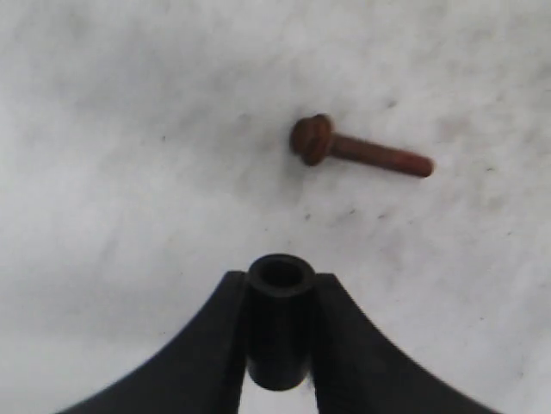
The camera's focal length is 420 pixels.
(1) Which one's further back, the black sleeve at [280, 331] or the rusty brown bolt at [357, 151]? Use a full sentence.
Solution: Between the black sleeve at [280, 331] and the rusty brown bolt at [357, 151], the object deeper in the scene is the rusty brown bolt.
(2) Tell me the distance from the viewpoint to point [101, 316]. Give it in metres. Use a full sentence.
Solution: Looking through the camera, point [101, 316] is about 0.157 m away.
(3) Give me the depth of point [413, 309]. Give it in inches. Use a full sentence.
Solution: The camera sees point [413, 309] at a depth of 8.8 in.
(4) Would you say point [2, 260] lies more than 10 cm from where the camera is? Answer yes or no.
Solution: Yes
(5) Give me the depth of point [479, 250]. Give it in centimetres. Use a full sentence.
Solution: Point [479, 250] lies at roughly 23.4 cm from the camera.
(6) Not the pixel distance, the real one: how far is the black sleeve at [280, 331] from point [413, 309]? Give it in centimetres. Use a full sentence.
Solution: The black sleeve at [280, 331] and point [413, 309] sit about 14.2 cm from each other.
